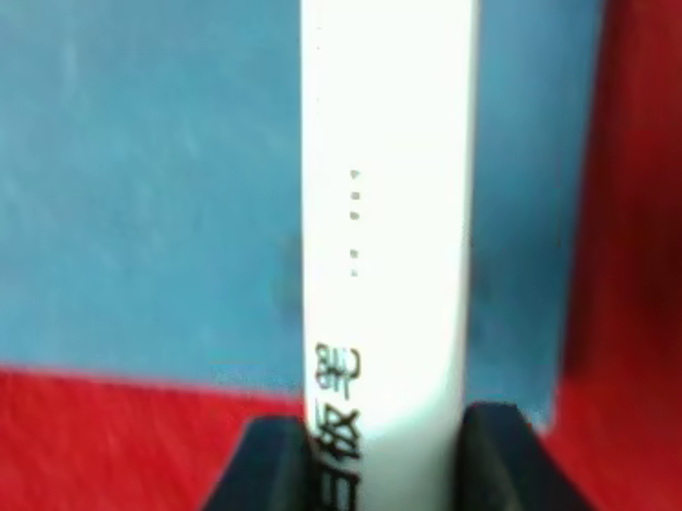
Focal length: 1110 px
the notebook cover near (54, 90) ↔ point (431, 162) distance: 10.7 cm
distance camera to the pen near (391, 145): 9.8 cm
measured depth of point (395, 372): 10.2 cm
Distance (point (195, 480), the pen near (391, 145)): 14.1 cm
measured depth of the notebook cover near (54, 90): 18.8 cm
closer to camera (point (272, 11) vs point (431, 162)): point (431, 162)
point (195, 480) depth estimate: 22.4 cm
